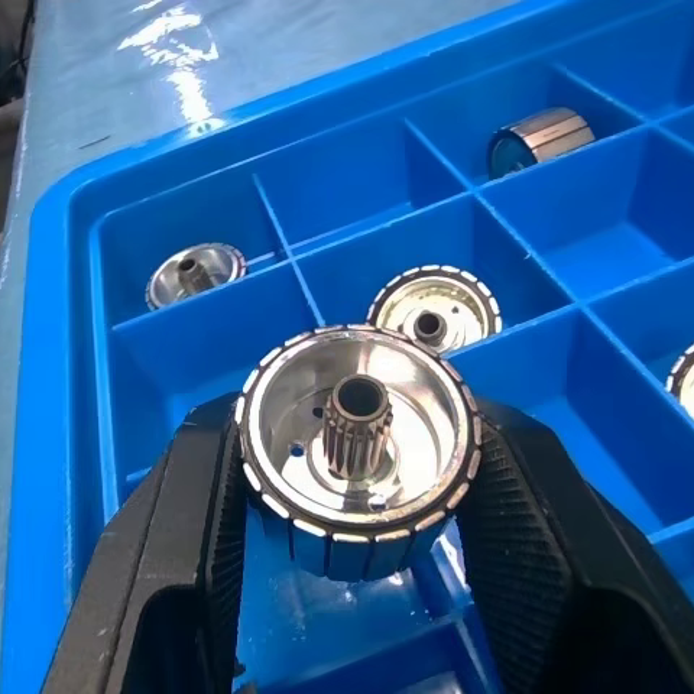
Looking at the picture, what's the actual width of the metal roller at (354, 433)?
3.5 cm

